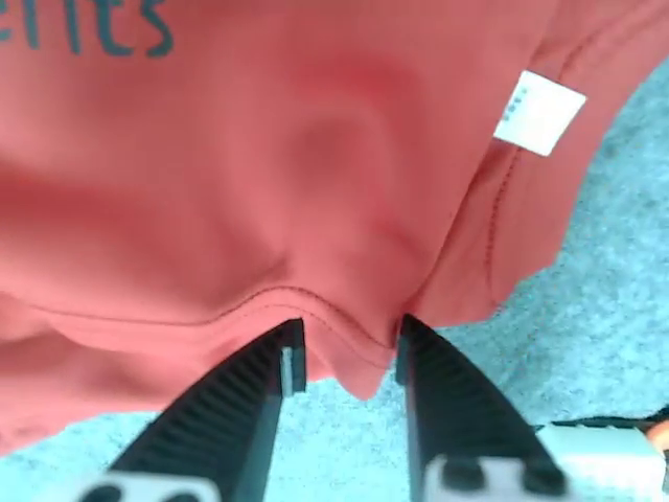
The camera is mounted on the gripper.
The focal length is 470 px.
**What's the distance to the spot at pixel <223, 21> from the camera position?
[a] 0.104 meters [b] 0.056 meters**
a

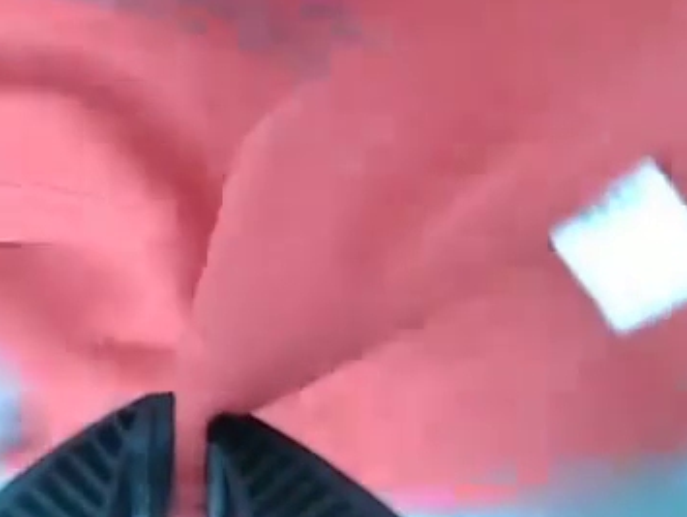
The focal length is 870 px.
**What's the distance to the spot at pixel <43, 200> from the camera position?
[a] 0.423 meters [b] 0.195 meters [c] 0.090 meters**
b

